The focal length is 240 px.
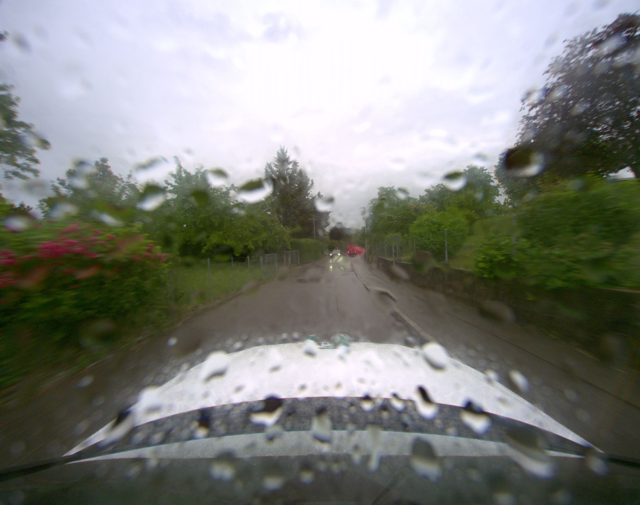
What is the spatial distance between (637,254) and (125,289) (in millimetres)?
7167

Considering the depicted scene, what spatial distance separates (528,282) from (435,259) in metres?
5.97

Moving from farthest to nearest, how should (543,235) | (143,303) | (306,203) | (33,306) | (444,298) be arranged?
1. (306,203)
2. (444,298)
3. (543,235)
4. (143,303)
5. (33,306)

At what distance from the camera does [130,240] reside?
3741 mm

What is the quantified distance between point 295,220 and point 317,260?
31.8 ft

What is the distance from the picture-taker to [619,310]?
2.72m

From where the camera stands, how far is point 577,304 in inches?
125

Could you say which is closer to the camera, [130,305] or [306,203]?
[130,305]

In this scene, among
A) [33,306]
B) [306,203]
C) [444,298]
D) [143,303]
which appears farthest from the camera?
[306,203]

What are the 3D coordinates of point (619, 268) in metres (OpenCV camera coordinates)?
(3.74, 0.21, 3.04)

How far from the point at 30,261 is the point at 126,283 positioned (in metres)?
1.48

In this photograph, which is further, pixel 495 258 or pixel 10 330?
pixel 495 258

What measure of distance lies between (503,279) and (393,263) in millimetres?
8412

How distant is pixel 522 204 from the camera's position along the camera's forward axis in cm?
499

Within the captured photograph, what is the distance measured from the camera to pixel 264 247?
18.4 metres

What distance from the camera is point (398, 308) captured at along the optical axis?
229 inches

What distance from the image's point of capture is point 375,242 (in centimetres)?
2023

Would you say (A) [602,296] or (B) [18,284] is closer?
(B) [18,284]

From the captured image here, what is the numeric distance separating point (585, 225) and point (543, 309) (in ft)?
5.93

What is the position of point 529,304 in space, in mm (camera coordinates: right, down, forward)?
(3379, 867, 3942)

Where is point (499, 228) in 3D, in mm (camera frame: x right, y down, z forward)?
(3426, -438, 4678)

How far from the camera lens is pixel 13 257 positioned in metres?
2.48

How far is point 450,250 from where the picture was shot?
974 centimetres
